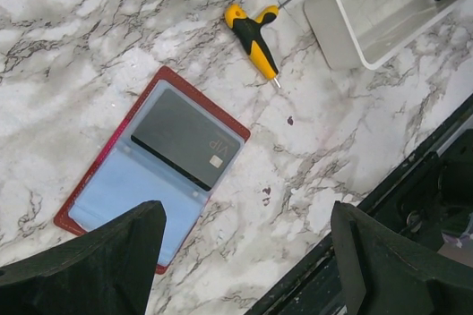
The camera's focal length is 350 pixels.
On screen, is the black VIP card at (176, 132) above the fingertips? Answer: yes
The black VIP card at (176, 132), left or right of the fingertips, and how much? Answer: left 6.8cm
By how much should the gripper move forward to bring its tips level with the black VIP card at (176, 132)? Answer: 13.7cm
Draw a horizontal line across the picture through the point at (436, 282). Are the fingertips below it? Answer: no
